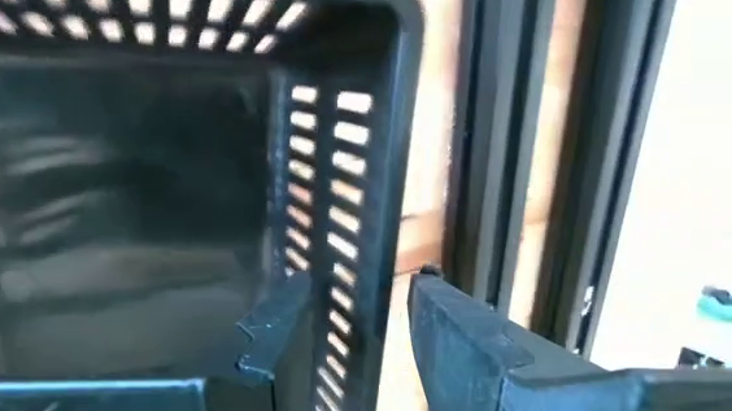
* **L/R of the black basket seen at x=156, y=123 w.r.t. gripper:** left
* **the black basket distance along gripper axis:** 2.9 centimeters
